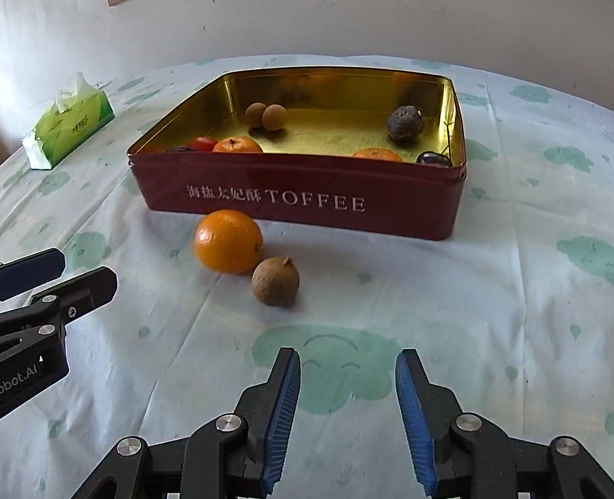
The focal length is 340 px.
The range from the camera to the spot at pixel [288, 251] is 0.203 metres.
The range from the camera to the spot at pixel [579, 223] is 0.193 metres.
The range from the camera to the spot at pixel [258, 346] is 0.161 metres.
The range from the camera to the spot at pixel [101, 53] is 0.796 metres.
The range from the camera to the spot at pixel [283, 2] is 0.563 metres.
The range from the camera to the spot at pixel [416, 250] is 0.192 metres.
